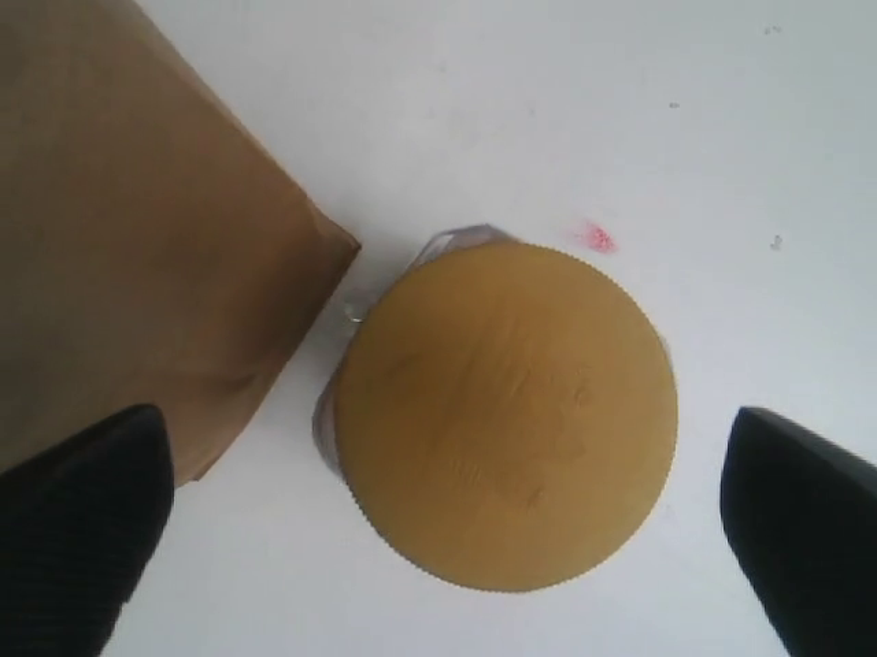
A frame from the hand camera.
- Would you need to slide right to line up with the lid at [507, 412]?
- yes
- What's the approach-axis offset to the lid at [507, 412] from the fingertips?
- Around 0.060 meters to go.
